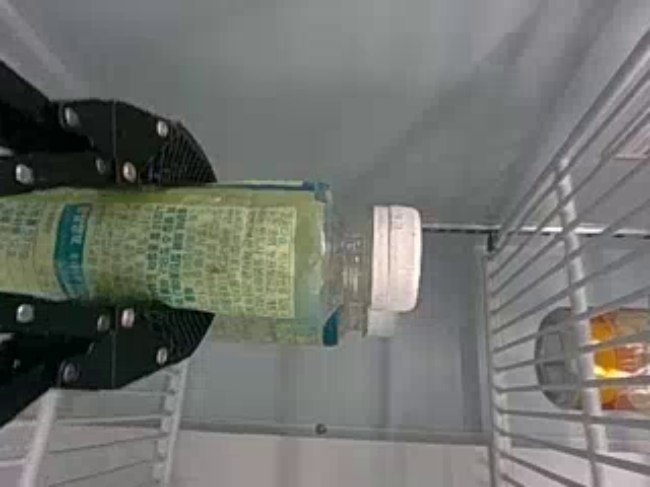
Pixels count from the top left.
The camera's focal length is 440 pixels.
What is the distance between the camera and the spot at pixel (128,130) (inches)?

~5.6 inches

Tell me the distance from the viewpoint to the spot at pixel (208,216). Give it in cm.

~15.3 centimeters

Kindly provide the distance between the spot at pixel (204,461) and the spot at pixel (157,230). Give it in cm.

~30.2 centimeters

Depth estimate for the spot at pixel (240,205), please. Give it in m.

~0.155 meters

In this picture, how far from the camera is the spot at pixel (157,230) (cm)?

~15.3 centimeters

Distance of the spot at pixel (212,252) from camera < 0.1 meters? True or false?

False

